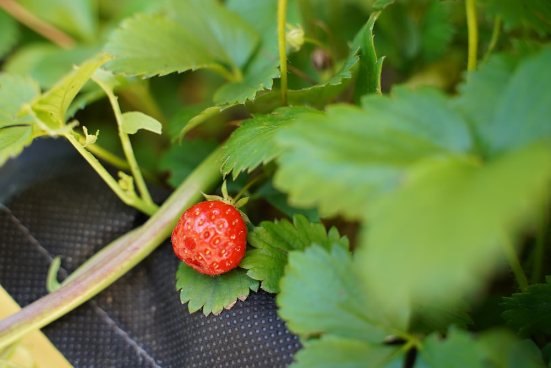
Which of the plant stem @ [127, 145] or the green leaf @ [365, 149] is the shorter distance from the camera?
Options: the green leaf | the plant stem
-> the green leaf
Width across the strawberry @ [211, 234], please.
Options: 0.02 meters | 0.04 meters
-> 0.02 meters
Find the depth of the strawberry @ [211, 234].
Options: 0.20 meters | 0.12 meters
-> 0.20 meters
